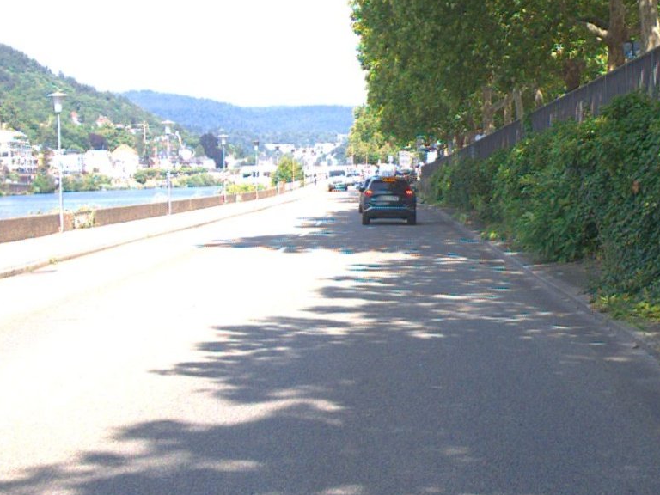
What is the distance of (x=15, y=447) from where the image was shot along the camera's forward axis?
7345 mm

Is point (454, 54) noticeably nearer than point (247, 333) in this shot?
No

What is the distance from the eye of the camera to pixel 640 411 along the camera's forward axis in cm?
827

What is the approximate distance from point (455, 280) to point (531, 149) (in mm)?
9769

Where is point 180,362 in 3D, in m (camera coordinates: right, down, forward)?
(-1.11, 0.81, 10.48)

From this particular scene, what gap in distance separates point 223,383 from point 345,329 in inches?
128

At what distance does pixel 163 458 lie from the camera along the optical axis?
23.3 feet

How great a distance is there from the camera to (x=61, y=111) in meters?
41.8

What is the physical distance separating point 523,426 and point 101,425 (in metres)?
2.38

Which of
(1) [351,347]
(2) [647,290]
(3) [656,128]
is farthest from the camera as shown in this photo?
(3) [656,128]

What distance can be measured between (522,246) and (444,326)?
454 inches

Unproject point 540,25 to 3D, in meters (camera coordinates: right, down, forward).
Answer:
(6.58, -6.61, 42.79)

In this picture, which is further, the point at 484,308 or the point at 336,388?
the point at 484,308

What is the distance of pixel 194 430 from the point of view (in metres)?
7.86

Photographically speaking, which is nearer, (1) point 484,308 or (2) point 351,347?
(2) point 351,347

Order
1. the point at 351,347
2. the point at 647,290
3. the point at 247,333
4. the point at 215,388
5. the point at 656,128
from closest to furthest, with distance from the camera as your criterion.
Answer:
1. the point at 215,388
2. the point at 351,347
3. the point at 247,333
4. the point at 647,290
5. the point at 656,128

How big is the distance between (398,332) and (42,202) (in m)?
33.9

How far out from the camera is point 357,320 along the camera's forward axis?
43.5ft

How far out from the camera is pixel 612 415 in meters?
8.09

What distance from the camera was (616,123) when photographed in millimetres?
15802

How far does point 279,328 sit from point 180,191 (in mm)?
54250

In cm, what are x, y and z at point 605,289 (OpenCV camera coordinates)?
(294, 43, 1467)

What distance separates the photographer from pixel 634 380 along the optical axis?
31.0 feet
